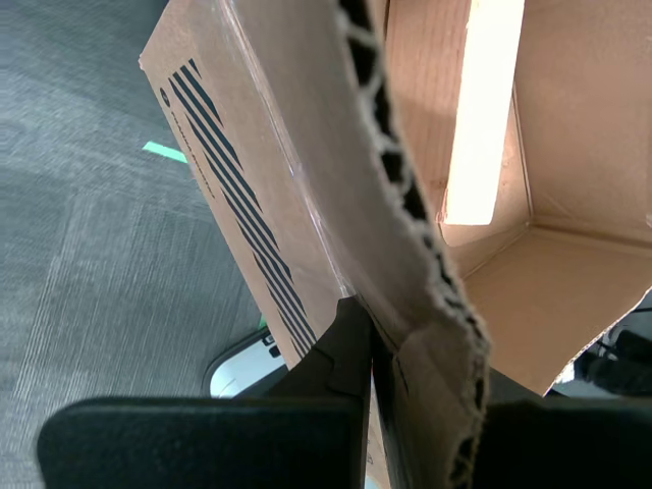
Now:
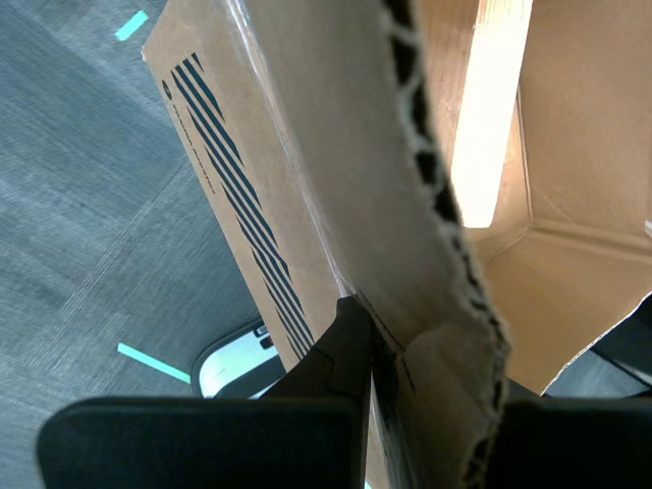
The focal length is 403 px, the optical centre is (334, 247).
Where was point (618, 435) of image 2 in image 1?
on the gripper
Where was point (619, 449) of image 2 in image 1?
on the gripper
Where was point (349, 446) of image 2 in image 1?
on the gripper
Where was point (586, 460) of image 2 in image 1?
on the gripper
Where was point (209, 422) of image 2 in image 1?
on the gripper
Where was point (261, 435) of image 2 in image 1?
on the gripper
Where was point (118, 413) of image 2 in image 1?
on the gripper
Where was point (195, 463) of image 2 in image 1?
on the gripper
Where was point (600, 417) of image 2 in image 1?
on the gripper
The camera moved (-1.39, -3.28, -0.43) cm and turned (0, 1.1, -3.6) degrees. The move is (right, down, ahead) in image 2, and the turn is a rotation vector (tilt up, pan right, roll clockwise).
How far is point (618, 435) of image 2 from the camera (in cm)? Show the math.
In image 1: it moves with the camera, so can't triangulate
Estimated depth ~ 3.5 cm
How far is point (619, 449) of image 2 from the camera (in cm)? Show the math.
In image 1: it moves with the camera, so can't triangulate
Estimated depth ~ 3.5 cm
